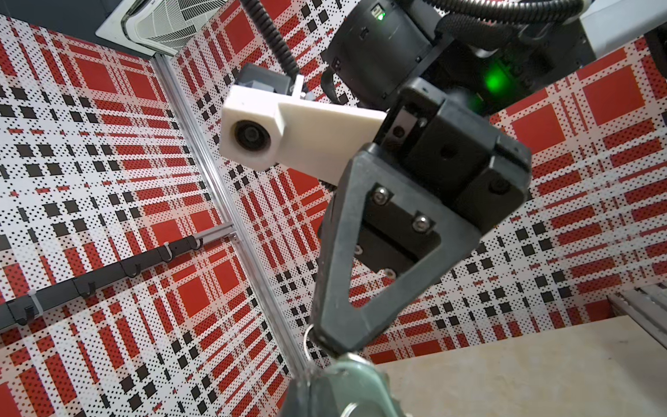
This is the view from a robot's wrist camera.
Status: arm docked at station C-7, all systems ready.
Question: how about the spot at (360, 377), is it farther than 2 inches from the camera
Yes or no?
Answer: yes

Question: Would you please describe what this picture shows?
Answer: A black robot gripper, with a white camera mount and a green light nearby, reaches toward a pale green object with a small metal ring, in front of perforated panels patterned in red, white and black plaid.

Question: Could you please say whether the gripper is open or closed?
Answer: It looks closed.

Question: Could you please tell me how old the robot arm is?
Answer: I'm afraid the photo can't show how old the robot arm is.

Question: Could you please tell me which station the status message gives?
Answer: The status message gives station C-7.

